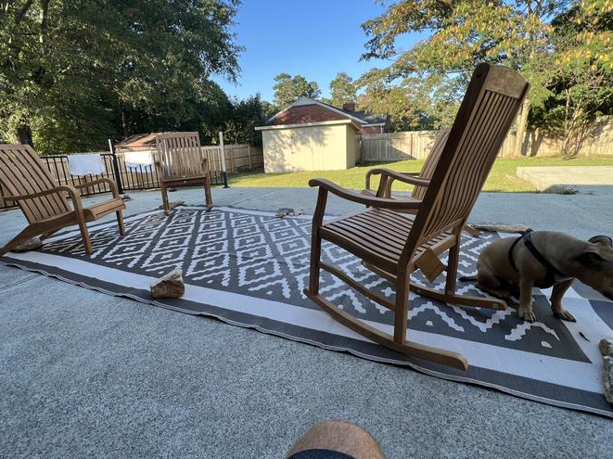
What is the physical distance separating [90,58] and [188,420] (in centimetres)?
1135

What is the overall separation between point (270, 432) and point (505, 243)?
146cm

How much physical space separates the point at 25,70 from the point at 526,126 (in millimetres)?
19625

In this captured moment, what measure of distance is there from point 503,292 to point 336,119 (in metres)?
13.7

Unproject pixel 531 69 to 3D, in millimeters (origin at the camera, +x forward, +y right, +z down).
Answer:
(11234, 8154, -5914)

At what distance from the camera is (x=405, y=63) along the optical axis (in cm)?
1505

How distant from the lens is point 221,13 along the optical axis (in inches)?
491

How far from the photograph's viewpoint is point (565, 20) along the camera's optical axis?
38.3ft

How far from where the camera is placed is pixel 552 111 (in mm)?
13786

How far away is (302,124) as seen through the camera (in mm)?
13523

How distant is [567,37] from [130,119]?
65.2 feet

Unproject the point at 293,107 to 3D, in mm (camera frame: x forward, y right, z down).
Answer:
(15127, -726, -6367)

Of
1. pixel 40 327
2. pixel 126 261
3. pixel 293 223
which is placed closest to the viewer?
pixel 40 327

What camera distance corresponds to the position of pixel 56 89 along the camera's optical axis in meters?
8.79

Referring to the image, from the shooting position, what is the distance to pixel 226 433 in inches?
40.0

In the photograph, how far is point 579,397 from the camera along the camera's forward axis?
116 centimetres

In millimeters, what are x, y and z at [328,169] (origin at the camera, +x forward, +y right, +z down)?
(13932, 968, -2866)

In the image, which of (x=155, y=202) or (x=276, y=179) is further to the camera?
(x=276, y=179)

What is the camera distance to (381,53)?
15.4m

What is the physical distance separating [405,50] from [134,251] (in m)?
16.6

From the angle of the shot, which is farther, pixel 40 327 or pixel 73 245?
pixel 73 245

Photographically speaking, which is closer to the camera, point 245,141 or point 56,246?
point 56,246

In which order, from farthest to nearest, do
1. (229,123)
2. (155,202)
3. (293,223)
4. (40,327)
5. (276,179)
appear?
(229,123) > (276,179) > (155,202) > (293,223) > (40,327)
